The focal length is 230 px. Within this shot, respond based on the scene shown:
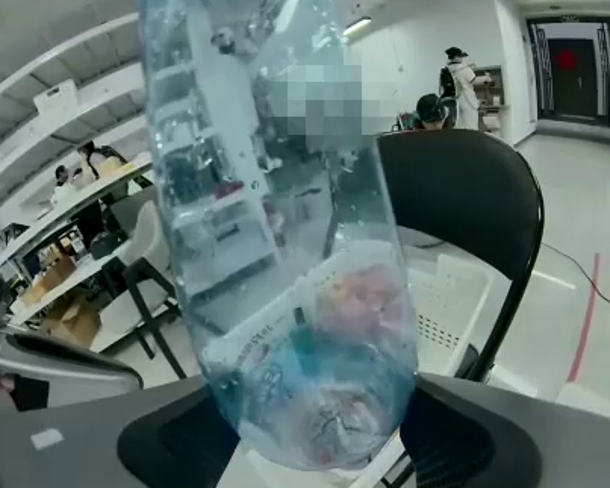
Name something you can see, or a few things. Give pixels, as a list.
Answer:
- water bottle (265, 212)

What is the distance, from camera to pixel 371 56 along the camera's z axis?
377.5 centimetres

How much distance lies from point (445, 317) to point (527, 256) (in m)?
0.171

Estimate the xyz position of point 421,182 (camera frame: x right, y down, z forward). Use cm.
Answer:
(20.3, -11.1, 36.9)

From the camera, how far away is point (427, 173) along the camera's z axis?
35.6 centimetres

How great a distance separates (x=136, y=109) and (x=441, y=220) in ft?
6.489

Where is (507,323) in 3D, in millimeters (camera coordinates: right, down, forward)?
(279, 106, 237)

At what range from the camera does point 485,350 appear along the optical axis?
0.256 metres

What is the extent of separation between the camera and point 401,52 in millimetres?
3284

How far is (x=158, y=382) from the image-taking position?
1.070 meters

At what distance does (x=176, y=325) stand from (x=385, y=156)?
1.657m

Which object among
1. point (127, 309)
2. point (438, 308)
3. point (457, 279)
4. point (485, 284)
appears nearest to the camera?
point (485, 284)

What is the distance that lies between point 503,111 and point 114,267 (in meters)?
4.560

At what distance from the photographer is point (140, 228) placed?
105.5cm

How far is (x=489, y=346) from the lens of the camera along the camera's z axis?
251 mm

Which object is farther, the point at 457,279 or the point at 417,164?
the point at 417,164

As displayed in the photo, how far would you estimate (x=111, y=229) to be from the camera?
4.234ft

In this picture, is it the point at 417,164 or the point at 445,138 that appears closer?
the point at 445,138
